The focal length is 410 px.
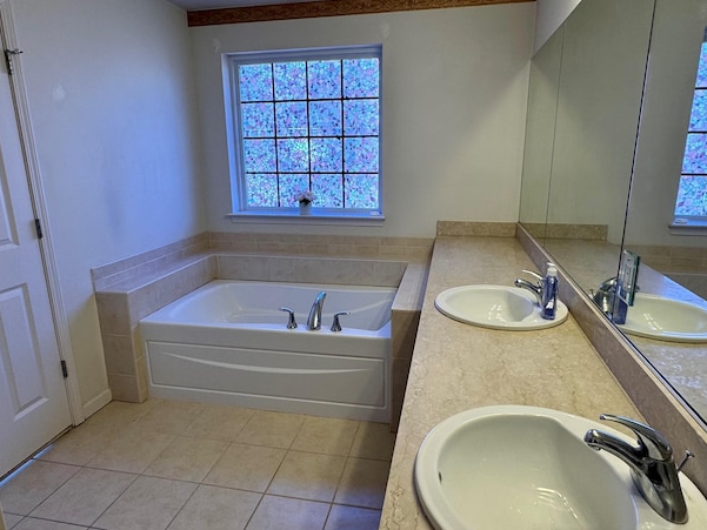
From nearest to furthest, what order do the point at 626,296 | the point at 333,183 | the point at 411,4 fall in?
the point at 626,296 < the point at 411,4 < the point at 333,183

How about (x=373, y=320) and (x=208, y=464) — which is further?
(x=373, y=320)

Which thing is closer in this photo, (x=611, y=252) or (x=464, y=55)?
(x=611, y=252)

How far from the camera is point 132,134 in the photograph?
2.60 metres

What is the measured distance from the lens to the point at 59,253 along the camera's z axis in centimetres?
212

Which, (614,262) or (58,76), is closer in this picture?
(614,262)

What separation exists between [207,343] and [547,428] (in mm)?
1949

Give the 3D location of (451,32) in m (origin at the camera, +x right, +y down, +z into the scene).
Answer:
(0.66, -1.58, 2.79)

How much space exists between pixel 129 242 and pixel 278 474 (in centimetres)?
168

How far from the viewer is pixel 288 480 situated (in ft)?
6.08

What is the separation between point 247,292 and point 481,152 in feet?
6.67

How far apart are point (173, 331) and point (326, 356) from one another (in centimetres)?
92

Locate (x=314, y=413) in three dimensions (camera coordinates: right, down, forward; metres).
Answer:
(-0.21, 0.82, 2.31)

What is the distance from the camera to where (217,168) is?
3376 mm

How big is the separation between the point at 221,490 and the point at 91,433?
0.90 m

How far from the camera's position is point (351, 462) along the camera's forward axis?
194cm

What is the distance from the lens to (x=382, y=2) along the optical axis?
2.82 metres

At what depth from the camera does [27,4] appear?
75.5 inches

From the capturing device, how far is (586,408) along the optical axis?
3.08 ft

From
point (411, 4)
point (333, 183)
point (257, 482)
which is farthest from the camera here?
point (333, 183)

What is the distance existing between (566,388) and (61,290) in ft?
7.59

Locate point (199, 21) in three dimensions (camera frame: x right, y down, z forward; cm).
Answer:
(-115, -182, 311)

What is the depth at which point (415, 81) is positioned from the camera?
2916 mm
